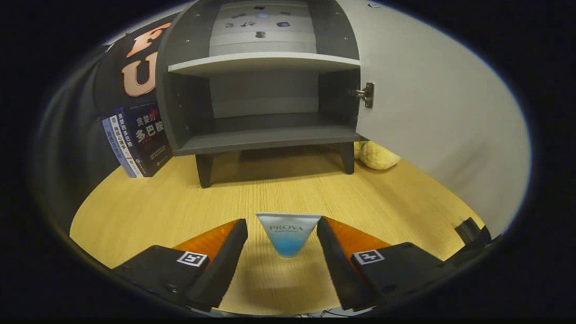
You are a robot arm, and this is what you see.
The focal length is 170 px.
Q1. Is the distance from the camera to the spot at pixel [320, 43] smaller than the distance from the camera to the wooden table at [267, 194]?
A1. No

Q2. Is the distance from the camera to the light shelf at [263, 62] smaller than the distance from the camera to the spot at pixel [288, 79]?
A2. Yes

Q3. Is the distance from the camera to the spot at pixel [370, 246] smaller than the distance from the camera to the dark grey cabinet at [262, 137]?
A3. Yes

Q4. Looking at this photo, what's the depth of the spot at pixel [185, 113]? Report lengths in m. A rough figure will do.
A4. 0.34m

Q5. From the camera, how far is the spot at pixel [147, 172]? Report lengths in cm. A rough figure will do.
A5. 40cm

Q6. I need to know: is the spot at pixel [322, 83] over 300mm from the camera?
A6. Yes

